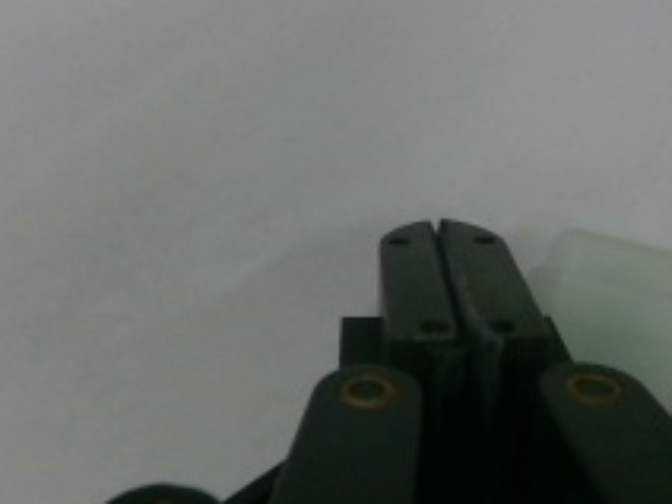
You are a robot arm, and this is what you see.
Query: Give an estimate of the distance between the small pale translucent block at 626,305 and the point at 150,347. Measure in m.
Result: 0.082 metres
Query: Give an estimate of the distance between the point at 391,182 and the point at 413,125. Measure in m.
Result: 0.012 metres
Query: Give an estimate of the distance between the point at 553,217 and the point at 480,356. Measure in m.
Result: 0.050 metres
